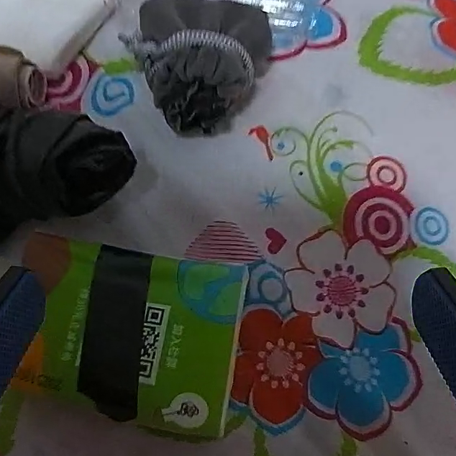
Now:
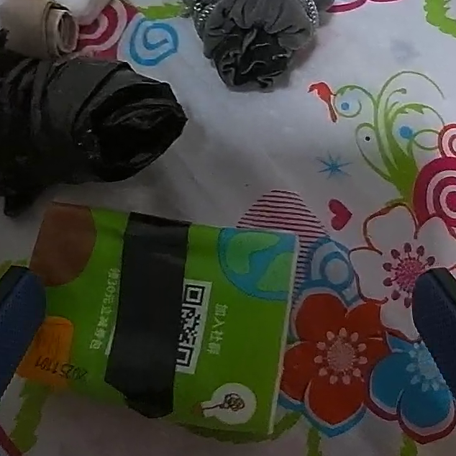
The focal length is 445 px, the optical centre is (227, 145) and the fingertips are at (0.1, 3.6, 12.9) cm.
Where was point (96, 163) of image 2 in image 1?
[61, 201]
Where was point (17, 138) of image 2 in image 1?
out of view
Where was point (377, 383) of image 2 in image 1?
[314, 386]
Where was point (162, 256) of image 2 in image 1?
[126, 280]
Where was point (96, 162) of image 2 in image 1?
[61, 200]
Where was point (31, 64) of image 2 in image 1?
[5, 115]
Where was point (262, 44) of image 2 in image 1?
[202, 94]
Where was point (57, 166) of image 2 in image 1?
[28, 204]
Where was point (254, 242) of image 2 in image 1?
[209, 273]
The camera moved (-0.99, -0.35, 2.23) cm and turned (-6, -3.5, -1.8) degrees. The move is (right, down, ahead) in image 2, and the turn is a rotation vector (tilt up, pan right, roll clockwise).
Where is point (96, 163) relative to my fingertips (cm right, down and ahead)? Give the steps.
In image 1: (61, 201)
Lens distortion: too large to triangulate
Depth by eye ~ 11.8 cm
Right of the camera = (x - centre x) * depth / focal length = (96 - 227) * 11.8 / 445 = -3.5 cm
Down from the camera = (y - centre y) * depth / focal length = (163 - 145) * 11.8 / 445 = 0.5 cm
Offset = (right, down, depth) - fingertips = (-3.5, 0.5, 11.8) - (0.1, 3.6, 12.9) = (-3.6, -3.1, -1.1) cm
Would the fingertips close on that exact spot? no
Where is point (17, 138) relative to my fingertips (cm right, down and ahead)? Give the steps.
In image 1: out of view, so can't triangulate
Depth by eye ~ 13.4 cm
Right of the camera ~ -6.9 cm
Down from the camera ~ -0.2 cm
Offset = (right, down, depth) - fingertips = (-6.9, -0.2, 13.4) - (0.1, 3.6, 12.9) = (-7.0, -3.8, 0.5) cm
Would the fingertips close on that exact spot? no
